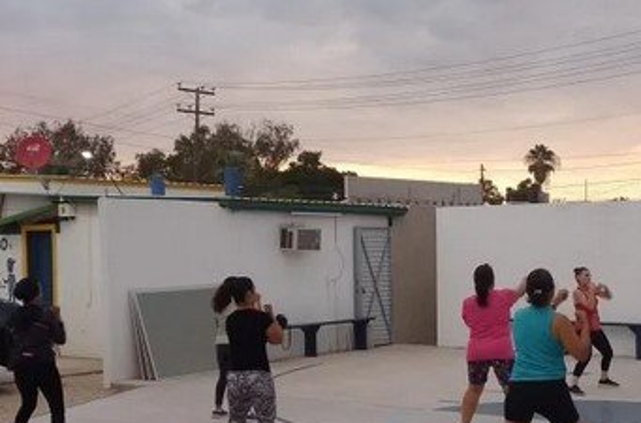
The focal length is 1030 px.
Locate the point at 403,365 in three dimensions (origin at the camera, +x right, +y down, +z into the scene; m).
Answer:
(1.19, 2.21, 14.76)

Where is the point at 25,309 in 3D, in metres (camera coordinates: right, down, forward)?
(-2.33, 0.78, 8.36)

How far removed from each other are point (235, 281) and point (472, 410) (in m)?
2.62

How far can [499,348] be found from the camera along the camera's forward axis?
8.76 metres

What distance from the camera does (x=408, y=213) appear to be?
738 inches

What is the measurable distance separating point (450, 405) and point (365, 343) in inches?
256

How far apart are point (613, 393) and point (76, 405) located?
19.8 ft

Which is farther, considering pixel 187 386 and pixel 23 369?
pixel 187 386

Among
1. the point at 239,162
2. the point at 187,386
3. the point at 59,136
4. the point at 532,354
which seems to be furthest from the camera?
the point at 59,136

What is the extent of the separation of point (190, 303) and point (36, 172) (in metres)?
11.9

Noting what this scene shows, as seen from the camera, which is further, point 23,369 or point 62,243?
point 62,243

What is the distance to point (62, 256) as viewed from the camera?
55.5ft

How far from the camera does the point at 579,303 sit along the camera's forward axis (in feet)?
37.6

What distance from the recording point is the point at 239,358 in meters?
7.40

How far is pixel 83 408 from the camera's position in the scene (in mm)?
11287

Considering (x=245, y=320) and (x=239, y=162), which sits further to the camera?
(x=239, y=162)

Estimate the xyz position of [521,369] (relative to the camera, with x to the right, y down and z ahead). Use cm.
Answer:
(123, 97, 626)

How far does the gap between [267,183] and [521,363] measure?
3375 centimetres

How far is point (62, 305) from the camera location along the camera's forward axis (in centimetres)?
1697

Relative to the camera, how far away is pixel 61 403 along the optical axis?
843cm

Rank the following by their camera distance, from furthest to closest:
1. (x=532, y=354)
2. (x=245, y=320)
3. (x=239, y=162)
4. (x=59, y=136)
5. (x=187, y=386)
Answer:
(x=59, y=136)
(x=239, y=162)
(x=187, y=386)
(x=245, y=320)
(x=532, y=354)

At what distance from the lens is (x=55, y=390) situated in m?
8.39

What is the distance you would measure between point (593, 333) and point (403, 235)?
22.9 ft
